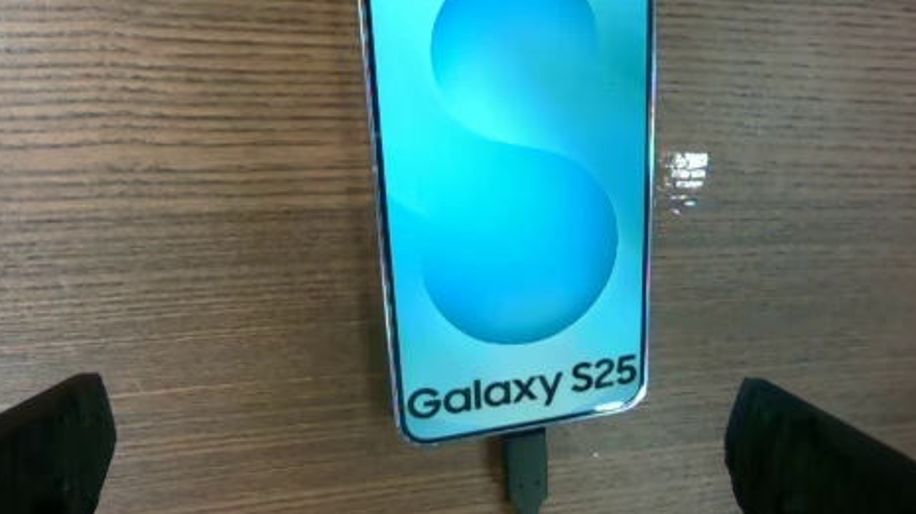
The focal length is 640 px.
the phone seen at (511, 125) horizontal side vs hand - right
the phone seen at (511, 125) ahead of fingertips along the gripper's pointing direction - 3 in
